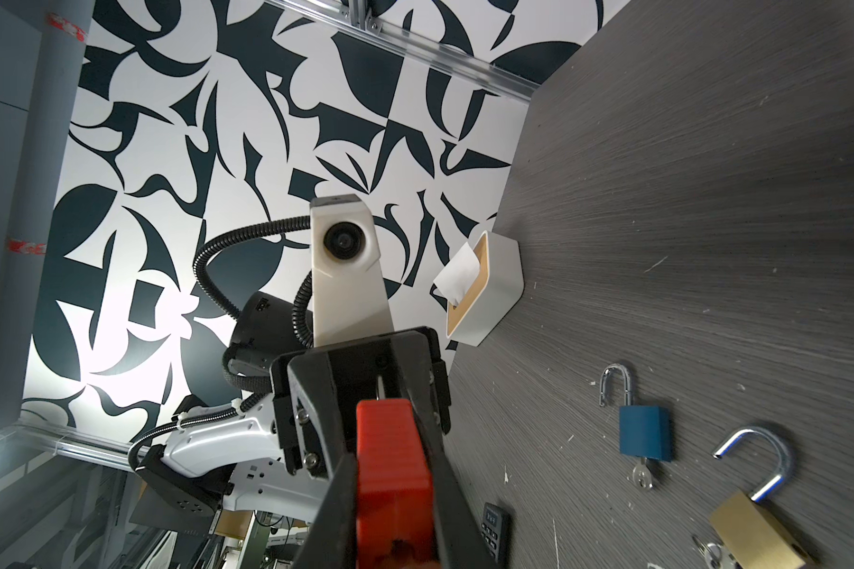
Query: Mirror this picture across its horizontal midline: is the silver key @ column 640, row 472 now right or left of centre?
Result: right
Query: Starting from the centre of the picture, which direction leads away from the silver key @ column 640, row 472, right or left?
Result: left
